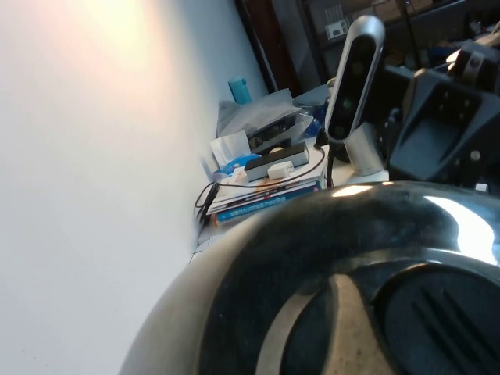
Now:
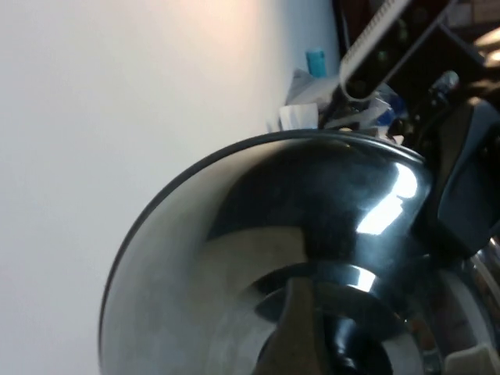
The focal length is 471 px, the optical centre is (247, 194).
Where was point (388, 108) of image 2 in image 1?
[313, 119]
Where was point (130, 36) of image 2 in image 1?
[33, 111]
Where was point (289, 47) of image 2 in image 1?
[208, 82]
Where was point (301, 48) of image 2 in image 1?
[223, 79]
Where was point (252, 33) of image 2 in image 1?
[166, 77]
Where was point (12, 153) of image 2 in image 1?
out of view
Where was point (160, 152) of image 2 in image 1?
[90, 217]
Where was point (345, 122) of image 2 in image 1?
[276, 141]
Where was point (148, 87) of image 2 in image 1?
[64, 156]
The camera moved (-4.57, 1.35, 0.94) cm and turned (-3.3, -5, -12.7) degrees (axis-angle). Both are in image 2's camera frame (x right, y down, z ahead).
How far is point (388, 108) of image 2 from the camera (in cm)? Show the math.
Same point in image 1: (313, 119)
Lens distortion: small
With the camera's turn undone = (313, 119) rotated by (3.3, 5, 12.7) degrees = (375, 111)
Shift in x = 375 - 388 = -13 px
Pixels from centre = 375 - 247 = 128 px
Depth = (focal length × move right - pixels from centre × move ahead) / shift = (471 × (-4.57) - 128 × 0.94) / (-13) = (-2152.47 - 120.32) / (-13) = -2272.79 / (-13) = 174.8 cm
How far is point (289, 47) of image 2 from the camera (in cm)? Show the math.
Same point in image 1: (208, 82)
Lens distortion: small
With the camera's turn undone = (208, 82) rotated by (3.3, 5, 12.7) degrees = (278, 52)
Shift in x = 278 - 289 = -11 px
Pixels from centre = 278 - 247 = 31 px
Depth = (focal length × move right - pixels from centre × move ahead) / shift = (471 × (-4.57) - 31 × 0.94) / (-11) = (-2152.47 - 29.14) / (-11) = -2181.61 / (-11) = 198.3 cm
